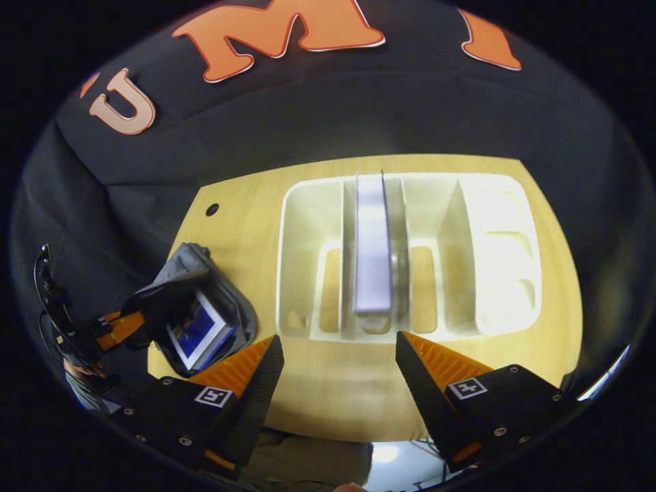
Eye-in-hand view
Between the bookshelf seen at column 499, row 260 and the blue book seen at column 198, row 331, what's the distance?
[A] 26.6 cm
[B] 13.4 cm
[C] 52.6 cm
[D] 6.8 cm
C

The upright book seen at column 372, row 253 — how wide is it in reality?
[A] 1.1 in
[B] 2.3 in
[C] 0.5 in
A

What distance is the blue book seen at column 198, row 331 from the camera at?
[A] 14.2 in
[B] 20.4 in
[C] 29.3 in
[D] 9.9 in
A

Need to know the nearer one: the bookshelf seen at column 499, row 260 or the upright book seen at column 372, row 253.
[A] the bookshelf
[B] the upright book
B

